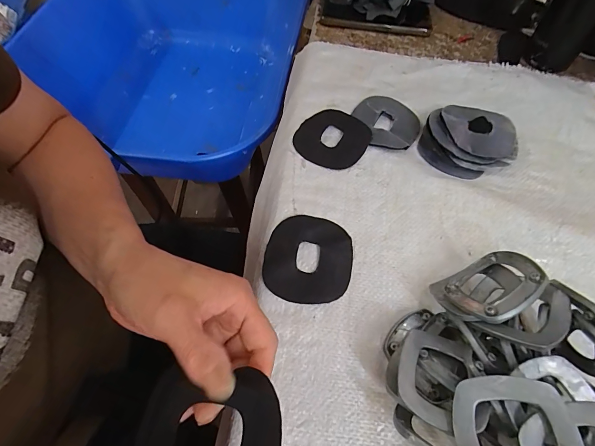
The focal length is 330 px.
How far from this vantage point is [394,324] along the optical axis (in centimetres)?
26.5

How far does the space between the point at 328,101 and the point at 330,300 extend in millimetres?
242

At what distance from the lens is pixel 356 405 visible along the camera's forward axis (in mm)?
239

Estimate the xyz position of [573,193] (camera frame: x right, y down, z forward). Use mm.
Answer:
(291, -32, 341)

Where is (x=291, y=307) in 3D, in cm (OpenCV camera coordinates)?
(-0.4, 6.9, 27.4)

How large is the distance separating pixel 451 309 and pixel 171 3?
3.069 ft

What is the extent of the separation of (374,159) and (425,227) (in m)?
0.092

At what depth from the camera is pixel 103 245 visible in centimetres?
21.8

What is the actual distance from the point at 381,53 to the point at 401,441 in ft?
1.462

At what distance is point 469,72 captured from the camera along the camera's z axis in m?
0.438

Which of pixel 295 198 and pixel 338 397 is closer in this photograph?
pixel 338 397

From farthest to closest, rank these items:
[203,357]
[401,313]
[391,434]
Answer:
[401,313] > [391,434] > [203,357]

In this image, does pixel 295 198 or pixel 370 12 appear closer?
pixel 295 198

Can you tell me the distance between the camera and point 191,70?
2.724 feet

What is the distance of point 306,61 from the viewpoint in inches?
18.06

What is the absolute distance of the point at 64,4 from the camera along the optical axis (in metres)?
0.714

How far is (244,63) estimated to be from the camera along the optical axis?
849 mm

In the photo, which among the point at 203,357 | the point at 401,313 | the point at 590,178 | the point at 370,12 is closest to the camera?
the point at 203,357

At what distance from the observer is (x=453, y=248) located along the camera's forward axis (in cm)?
30.5

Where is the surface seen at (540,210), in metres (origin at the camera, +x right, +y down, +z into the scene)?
(0.240, -0.012, 0.320)

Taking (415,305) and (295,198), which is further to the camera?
(295,198)

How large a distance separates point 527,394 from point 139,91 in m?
0.884

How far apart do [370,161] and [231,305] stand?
222mm
